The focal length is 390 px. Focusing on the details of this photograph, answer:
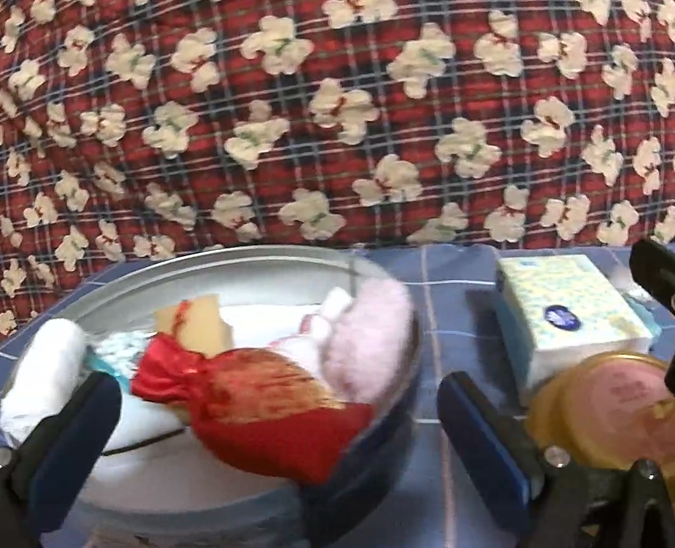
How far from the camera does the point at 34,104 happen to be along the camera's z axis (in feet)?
1.27

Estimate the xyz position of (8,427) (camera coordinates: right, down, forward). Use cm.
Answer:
(-15.2, 7.6, 12.0)

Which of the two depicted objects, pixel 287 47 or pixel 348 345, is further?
pixel 287 47

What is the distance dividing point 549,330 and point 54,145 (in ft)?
2.10

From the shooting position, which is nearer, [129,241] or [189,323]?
[189,323]

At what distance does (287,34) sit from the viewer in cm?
35.0

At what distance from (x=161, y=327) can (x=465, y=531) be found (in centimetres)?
19.5

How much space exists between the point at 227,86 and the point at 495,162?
31.9 centimetres

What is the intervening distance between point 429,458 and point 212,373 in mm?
130

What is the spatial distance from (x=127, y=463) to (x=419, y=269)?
336mm

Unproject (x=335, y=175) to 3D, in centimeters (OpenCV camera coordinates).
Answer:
(0.0, -11.1, 42.5)

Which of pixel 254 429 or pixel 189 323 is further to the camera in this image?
pixel 189 323

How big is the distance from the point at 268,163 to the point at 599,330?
14.53 inches

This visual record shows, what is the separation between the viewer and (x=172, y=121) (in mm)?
405

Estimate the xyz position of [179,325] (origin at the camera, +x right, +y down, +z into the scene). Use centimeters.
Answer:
(-8.6, 2.9, 19.5)

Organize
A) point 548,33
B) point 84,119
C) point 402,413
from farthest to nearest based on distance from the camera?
1. point 84,119
2. point 548,33
3. point 402,413

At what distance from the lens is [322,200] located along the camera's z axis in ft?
1.45

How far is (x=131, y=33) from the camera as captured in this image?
0.35 meters

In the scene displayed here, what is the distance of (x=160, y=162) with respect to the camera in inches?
16.79

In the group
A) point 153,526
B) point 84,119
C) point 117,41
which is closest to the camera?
point 153,526

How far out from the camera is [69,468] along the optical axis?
64mm

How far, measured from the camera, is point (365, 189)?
43.1cm

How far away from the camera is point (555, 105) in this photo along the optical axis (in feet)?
1.20
